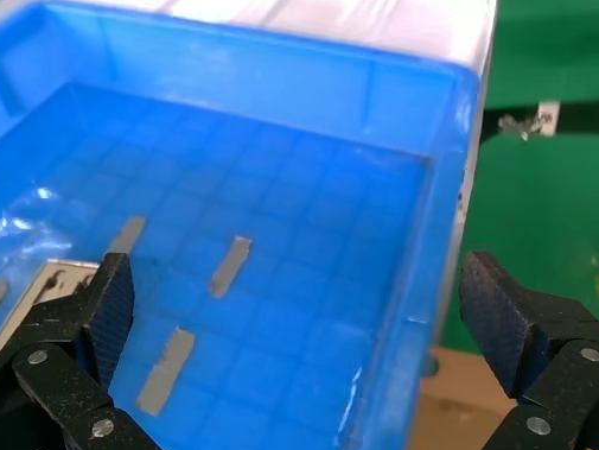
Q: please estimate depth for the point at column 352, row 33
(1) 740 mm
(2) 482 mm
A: (2)
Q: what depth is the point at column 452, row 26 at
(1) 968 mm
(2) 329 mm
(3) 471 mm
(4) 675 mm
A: (3)
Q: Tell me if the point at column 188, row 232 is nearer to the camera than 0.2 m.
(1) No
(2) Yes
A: (1)
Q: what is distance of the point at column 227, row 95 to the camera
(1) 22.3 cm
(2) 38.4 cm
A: (2)
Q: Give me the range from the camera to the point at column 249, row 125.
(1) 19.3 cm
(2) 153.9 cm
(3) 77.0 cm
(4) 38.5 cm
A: (4)
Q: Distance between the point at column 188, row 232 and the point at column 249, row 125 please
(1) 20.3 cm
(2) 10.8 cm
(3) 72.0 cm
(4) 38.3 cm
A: (2)
